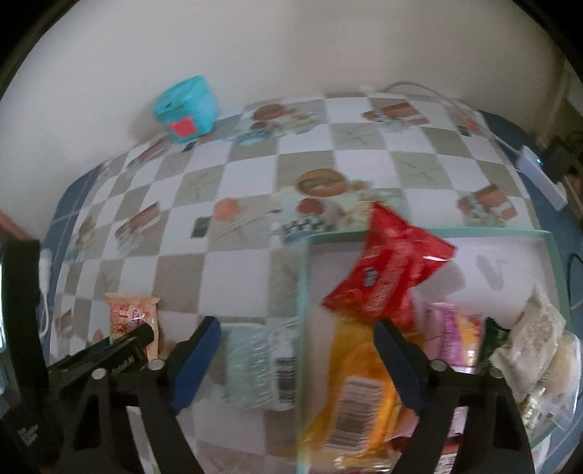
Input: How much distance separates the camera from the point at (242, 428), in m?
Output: Its depth is about 0.141 m.
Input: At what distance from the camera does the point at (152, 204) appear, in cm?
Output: The depth is 25.6 cm.
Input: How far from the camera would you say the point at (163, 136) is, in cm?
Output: Roughly 33.2 cm.
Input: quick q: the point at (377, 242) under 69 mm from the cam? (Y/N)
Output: N
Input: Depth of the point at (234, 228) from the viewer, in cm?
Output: It's about 21.5 cm away.
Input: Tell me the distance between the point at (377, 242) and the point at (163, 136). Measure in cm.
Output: The distance is about 42.7 cm.
